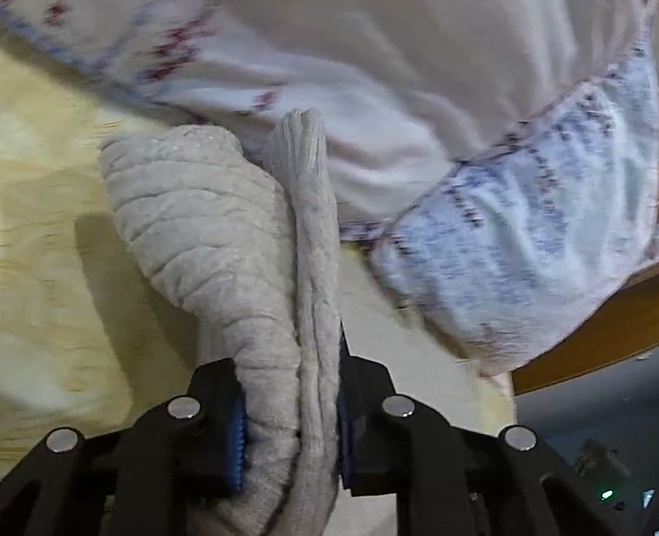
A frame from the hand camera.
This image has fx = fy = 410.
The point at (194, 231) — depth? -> 3.9 inches
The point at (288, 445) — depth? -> 3.3 inches
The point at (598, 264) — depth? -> 15.6 inches
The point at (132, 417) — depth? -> 5.7 inches
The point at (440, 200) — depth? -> 13.0 inches
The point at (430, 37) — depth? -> 7.2 inches
